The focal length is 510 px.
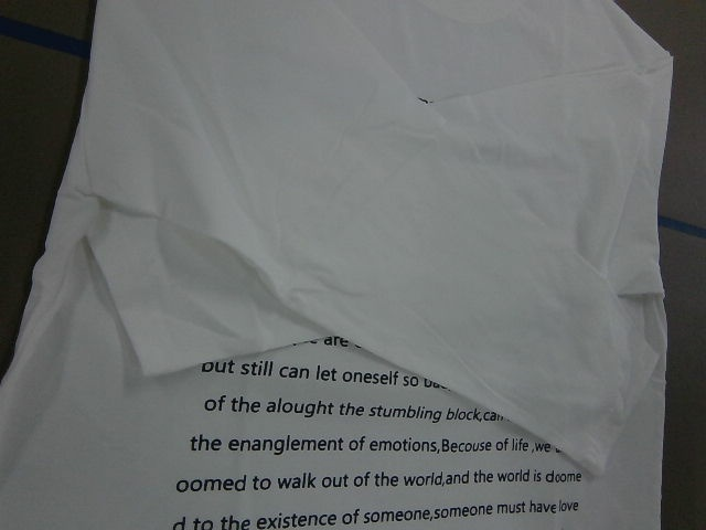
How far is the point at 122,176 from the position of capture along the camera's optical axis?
28.8 centimetres

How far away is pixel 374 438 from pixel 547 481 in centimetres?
15.9

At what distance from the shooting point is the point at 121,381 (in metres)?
0.276

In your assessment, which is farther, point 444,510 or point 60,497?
point 444,510

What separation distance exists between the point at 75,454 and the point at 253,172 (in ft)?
0.603

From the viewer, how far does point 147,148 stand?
0.966 feet

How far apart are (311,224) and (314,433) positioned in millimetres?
132

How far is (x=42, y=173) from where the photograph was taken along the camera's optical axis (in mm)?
270

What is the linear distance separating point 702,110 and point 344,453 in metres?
0.517

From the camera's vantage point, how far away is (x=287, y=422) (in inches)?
12.34

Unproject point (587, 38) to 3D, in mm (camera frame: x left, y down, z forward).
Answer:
(-215, -211, 470)

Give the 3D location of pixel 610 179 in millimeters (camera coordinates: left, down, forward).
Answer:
(-229, -79, 457)

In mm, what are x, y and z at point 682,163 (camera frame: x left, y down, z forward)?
(-331, -105, 515)

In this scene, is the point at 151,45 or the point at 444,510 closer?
the point at 151,45

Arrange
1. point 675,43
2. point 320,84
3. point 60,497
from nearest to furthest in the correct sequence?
point 60,497, point 320,84, point 675,43

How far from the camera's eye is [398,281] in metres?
0.356

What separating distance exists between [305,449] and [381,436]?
0.053 metres

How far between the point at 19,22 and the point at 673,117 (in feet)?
1.834

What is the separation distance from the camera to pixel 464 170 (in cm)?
39.0

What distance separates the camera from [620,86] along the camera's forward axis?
48.0cm

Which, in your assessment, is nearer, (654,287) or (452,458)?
(452,458)

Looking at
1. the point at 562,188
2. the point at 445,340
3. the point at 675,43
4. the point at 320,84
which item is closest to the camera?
the point at 320,84

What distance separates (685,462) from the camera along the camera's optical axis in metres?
0.474
